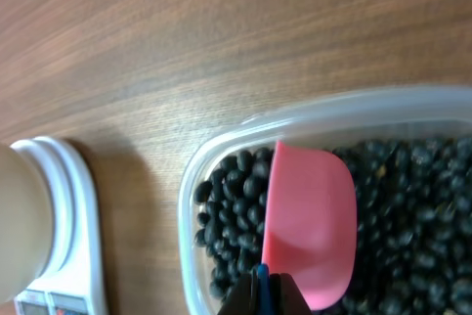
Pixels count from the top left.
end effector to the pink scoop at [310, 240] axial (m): 0.03
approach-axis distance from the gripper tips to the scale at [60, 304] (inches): 6
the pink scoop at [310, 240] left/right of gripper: right
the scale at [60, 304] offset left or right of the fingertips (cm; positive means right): -21
